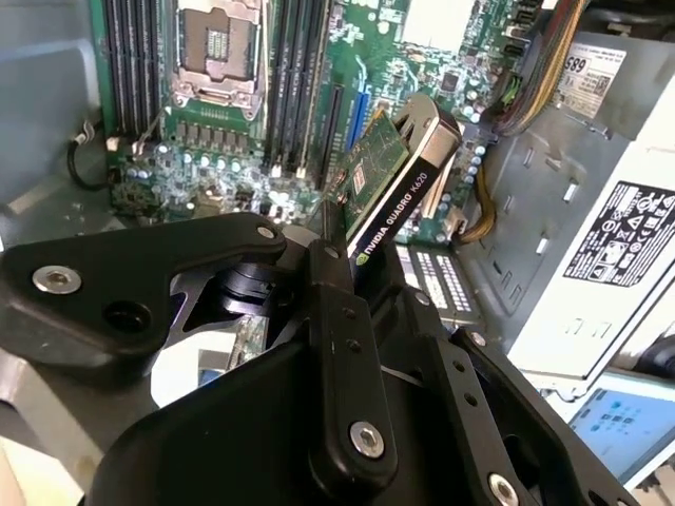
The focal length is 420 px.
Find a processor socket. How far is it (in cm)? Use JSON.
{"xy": [222, 32], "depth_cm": 30.7}
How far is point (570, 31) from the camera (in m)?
0.244
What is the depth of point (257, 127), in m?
0.346
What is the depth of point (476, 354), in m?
0.108
